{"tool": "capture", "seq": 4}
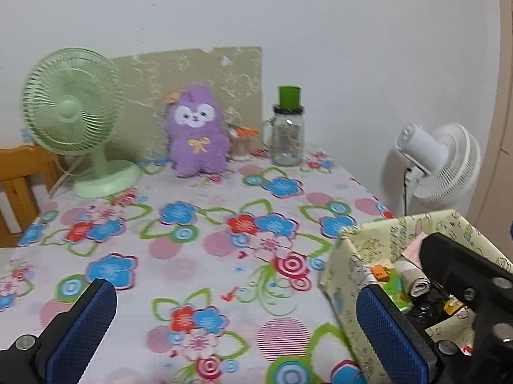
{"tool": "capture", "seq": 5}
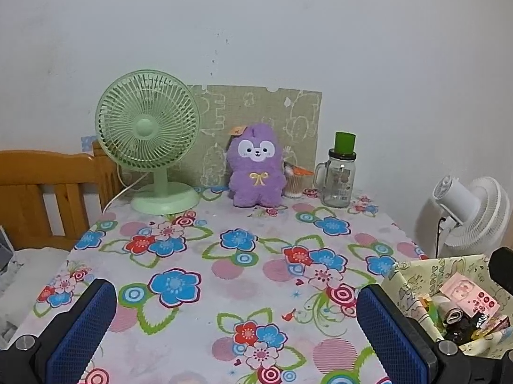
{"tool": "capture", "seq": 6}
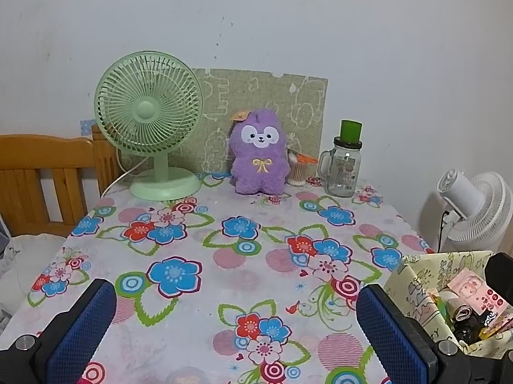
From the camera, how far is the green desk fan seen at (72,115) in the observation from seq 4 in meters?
0.446 m
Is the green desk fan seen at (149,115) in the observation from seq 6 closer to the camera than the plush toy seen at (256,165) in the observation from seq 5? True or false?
True
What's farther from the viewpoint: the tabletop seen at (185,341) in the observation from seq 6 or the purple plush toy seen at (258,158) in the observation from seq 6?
The purple plush toy
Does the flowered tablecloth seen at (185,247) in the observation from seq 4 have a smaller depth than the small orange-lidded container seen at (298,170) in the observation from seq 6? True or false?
True
